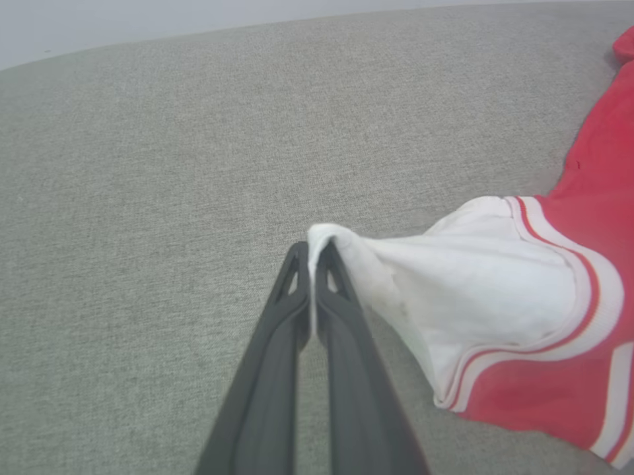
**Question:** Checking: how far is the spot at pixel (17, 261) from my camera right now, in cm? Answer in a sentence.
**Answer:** The spot at pixel (17, 261) lies at roughly 19.0 centimeters from the camera.

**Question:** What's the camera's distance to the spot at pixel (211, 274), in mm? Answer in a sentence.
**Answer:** From the viewpoint of this photo, the spot at pixel (211, 274) is 179 millimeters away.

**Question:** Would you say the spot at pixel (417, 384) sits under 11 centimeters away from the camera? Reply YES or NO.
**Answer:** NO

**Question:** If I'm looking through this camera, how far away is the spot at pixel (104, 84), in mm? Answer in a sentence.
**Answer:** Seen from the camera, the spot at pixel (104, 84) lies at a depth of 300 millimeters.

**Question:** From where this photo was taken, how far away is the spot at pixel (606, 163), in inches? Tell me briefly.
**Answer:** The depth of the spot at pixel (606, 163) is 7.9 inches.

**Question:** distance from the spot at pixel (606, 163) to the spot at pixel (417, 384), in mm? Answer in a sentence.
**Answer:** A string stretched from the spot at pixel (606, 163) to the spot at pixel (417, 384) would measure 194 millimeters.

